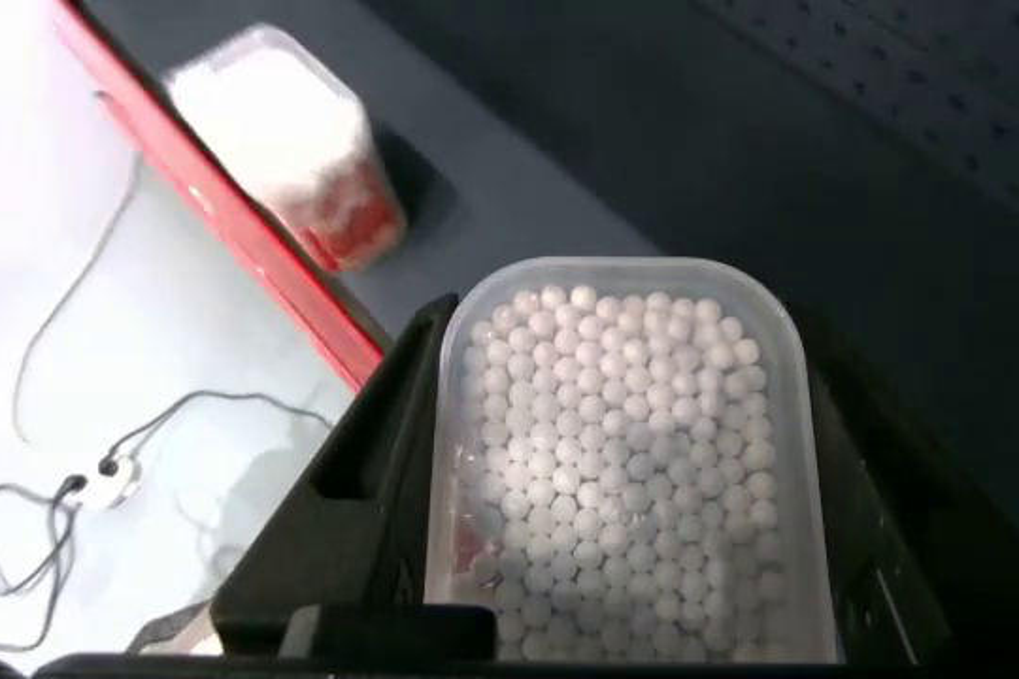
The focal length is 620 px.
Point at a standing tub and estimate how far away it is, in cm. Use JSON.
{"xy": [285, 142], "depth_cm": 27.0}
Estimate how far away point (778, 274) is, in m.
0.325
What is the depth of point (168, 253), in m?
1.354
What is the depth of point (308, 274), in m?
0.343
